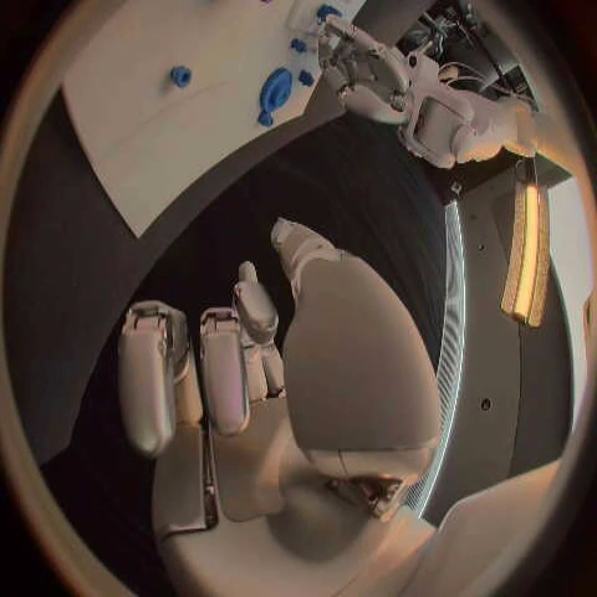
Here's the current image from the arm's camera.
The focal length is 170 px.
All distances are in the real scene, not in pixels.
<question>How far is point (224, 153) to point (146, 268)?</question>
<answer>~19.1 centimeters.</answer>
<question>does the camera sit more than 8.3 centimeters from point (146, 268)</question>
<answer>Yes.</answer>
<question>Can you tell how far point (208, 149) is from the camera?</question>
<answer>~17.1 centimeters.</answer>
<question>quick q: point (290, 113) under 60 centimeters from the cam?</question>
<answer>Yes.</answer>
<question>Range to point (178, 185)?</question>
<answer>~16.7 centimeters.</answer>
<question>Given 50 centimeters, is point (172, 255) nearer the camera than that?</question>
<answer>Yes.</answer>
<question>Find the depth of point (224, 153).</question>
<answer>~20.6 centimeters.</answer>
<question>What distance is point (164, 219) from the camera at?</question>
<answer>~19.1 centimeters.</answer>
